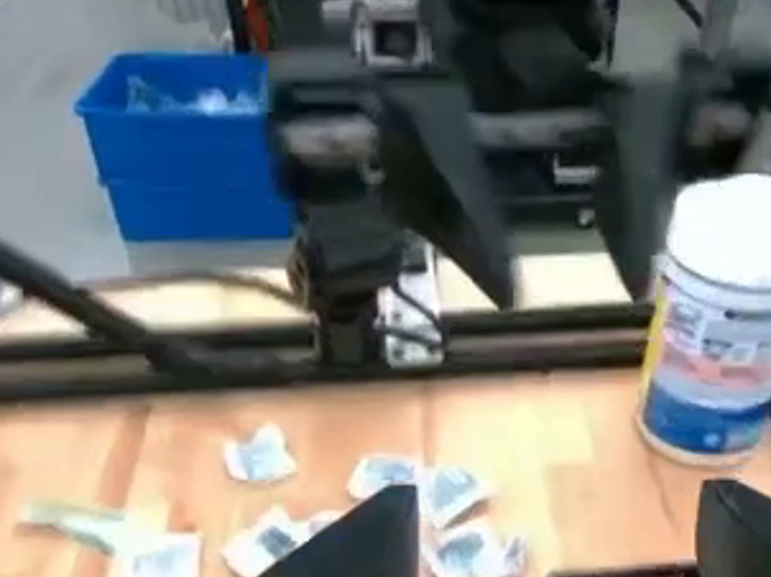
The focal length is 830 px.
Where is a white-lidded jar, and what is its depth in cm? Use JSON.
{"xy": [733, 320], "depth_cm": 57.3}
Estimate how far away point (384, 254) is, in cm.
67.3
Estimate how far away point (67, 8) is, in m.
3.64
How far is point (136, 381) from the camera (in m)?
0.72
